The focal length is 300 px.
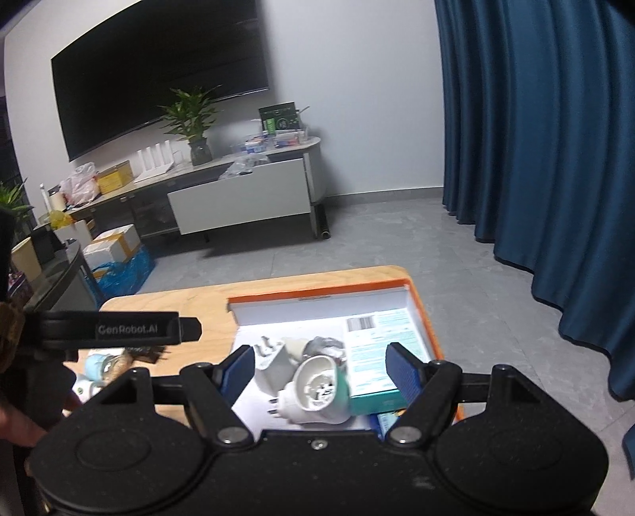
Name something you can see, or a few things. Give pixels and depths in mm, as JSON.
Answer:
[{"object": "orange-rimmed box", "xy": [424, 320], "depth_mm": 289}, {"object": "teal-and-white carton", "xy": [377, 349], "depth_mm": 241}, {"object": "white round plug adapter", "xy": [318, 391], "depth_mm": 237}, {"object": "white charger block", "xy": [274, 367], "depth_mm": 269}]

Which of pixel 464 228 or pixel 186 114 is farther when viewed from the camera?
pixel 464 228

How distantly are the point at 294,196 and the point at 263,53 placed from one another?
772 millimetres

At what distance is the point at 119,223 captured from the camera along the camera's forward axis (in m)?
1.275

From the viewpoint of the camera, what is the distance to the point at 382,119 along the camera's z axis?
1.373m

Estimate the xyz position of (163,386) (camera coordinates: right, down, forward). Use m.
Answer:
(-0.051, 0.034, 0.082)

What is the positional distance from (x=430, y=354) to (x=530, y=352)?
67.4cm

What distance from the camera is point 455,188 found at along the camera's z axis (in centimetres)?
133.5

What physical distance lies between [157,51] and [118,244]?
101.5 centimetres

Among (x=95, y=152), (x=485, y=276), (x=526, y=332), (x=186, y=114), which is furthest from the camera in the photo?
(x=95, y=152)

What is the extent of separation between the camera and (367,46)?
1.129 meters

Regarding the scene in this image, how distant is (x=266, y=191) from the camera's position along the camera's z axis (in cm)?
111.4

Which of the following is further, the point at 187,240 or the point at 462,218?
the point at 187,240

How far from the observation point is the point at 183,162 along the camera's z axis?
1409 mm

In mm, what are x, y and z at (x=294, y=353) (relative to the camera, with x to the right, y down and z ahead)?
(-27, 77, 304)

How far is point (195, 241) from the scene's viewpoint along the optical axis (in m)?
1.540

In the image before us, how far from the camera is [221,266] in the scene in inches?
50.46

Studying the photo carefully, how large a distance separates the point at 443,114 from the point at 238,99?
109.3cm
